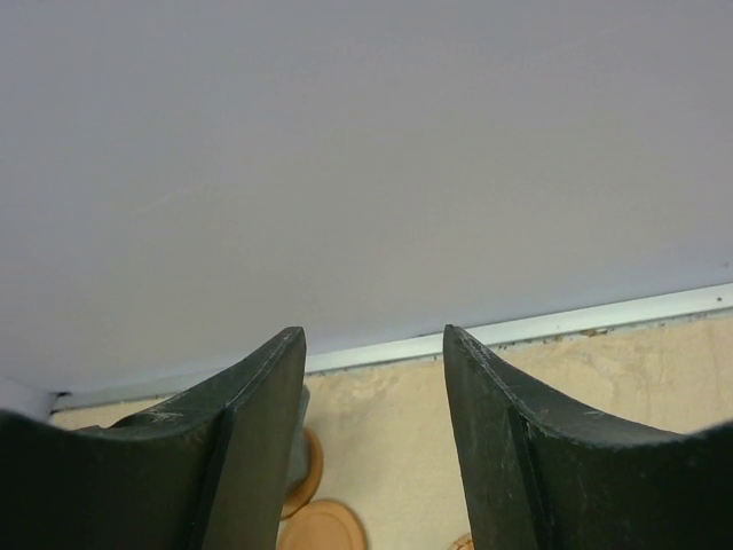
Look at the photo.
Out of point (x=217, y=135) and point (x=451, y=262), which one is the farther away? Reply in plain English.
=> Point (x=451, y=262) is more distant.
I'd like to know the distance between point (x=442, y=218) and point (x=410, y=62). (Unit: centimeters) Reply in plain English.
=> It's about 12.4 centimetres.
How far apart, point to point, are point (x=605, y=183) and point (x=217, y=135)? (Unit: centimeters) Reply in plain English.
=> Approximately 25.8 centimetres.
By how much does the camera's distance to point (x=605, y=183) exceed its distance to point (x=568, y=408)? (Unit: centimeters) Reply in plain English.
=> Point (x=605, y=183) sits 22.1 centimetres further back.
